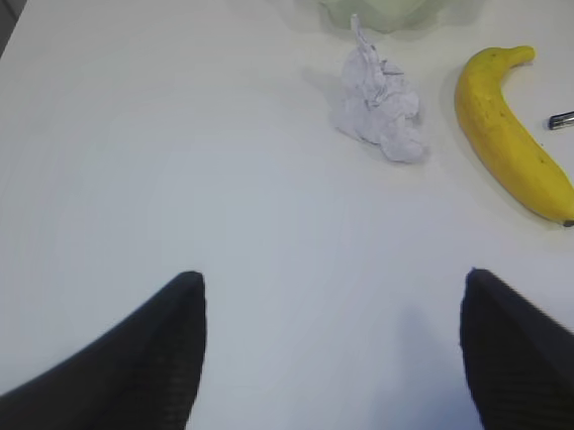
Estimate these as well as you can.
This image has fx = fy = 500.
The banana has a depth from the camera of 0.387 m.
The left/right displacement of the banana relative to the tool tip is 0.139 m to the right.
